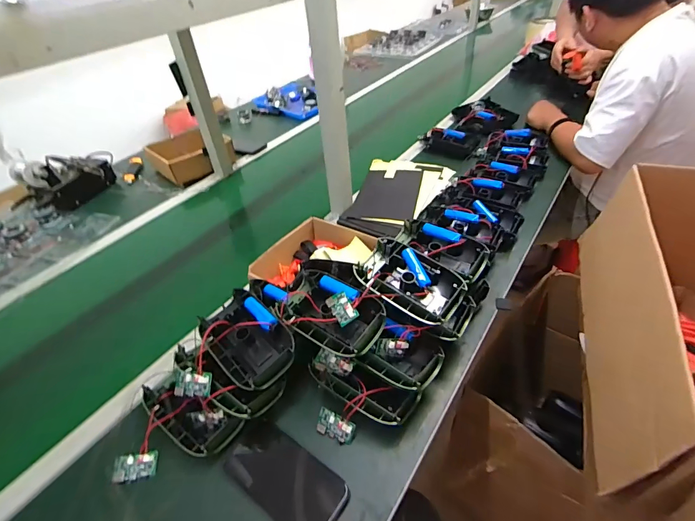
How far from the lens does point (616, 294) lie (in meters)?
0.589

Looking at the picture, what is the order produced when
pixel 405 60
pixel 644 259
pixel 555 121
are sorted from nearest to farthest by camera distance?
pixel 644 259 < pixel 555 121 < pixel 405 60

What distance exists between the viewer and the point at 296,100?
1527 millimetres

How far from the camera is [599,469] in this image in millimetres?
499

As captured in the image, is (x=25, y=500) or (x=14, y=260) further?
(x=14, y=260)

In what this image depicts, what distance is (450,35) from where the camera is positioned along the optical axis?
2.145 metres

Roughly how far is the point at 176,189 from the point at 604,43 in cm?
122.0

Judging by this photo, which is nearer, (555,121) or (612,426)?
(612,426)

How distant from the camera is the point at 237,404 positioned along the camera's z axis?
495 mm

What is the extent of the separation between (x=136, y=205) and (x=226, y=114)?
56.8 centimetres

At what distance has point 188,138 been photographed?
125.1cm

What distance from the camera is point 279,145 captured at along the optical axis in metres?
1.227

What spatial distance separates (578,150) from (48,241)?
1.373m

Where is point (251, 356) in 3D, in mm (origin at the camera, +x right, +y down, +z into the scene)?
(-140, 140, 551)

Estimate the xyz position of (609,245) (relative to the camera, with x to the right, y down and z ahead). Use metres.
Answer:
(0.465, -0.026, 0.672)

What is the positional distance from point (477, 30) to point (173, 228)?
7.262 feet

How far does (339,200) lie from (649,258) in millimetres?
585

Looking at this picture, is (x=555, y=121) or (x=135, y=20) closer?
(x=135, y=20)

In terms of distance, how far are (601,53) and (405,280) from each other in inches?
46.96

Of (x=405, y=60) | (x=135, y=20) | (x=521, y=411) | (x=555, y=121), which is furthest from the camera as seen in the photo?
(x=405, y=60)

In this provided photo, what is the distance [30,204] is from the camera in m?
1.021

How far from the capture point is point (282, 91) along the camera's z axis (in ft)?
5.088

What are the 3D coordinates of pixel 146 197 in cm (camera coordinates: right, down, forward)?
(-57.7, -18.0, 108.8)
